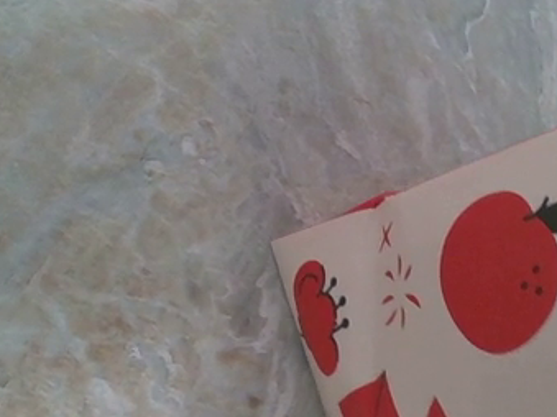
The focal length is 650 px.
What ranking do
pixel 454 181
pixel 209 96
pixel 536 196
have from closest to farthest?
pixel 536 196 < pixel 454 181 < pixel 209 96

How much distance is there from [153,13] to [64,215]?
0.083m

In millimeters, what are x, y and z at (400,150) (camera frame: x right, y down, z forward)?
(56, -27, 295)

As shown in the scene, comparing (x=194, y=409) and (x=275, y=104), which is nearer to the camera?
(x=194, y=409)

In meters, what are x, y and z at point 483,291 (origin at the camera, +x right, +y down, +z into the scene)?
(0.052, 0.021, 0.159)

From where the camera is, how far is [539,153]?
5.91 inches

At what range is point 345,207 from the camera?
0.864 ft

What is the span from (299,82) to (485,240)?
0.132 metres

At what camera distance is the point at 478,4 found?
37.4 cm

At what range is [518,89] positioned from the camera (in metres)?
0.374

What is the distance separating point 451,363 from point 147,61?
143 millimetres

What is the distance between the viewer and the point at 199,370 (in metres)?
0.205

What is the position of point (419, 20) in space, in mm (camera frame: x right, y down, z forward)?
(73, -96, 334)

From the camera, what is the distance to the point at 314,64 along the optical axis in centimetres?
27.9

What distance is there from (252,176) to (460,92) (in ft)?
0.491

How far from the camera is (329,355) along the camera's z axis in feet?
0.683

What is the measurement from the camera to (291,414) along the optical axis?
219mm

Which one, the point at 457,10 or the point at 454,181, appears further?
the point at 457,10

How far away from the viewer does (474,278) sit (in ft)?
0.531

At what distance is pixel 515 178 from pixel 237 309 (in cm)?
10.6

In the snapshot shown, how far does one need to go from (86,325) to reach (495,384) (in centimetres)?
11.5

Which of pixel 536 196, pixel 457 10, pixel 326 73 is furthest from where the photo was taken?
pixel 457 10

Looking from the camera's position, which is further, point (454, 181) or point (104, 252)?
point (104, 252)
